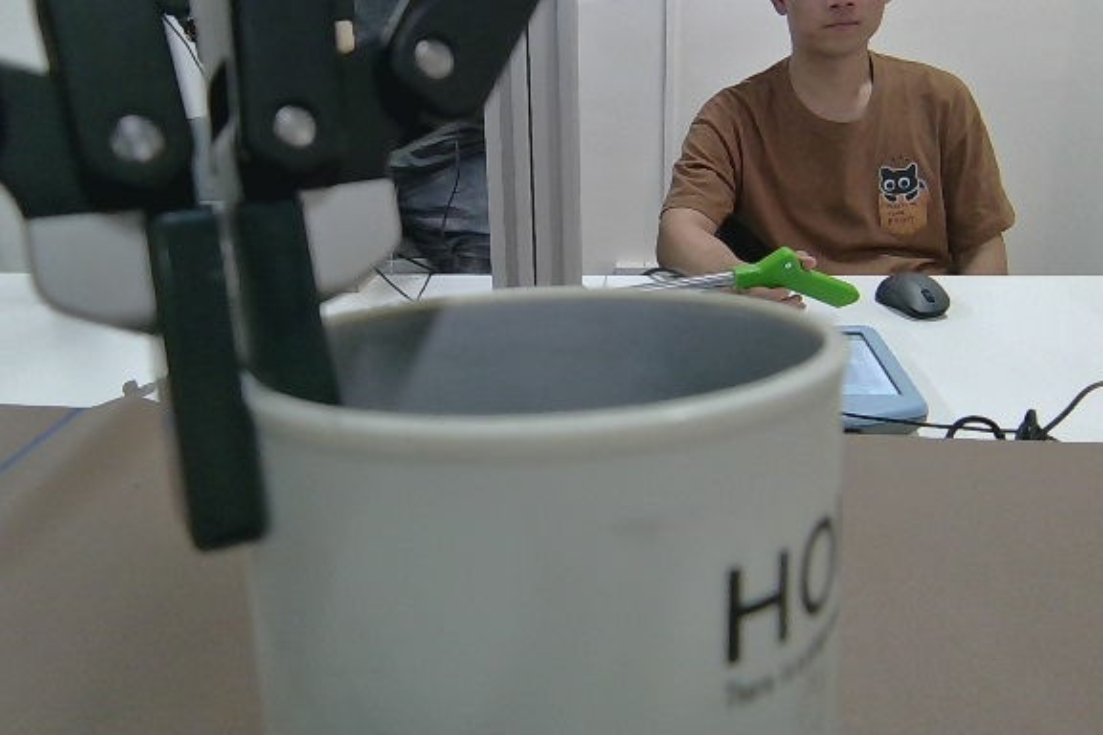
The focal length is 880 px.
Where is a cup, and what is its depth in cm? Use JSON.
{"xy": [556, 523], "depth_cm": 9.5}
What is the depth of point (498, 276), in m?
0.619
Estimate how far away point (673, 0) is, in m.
2.357
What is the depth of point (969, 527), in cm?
52.9
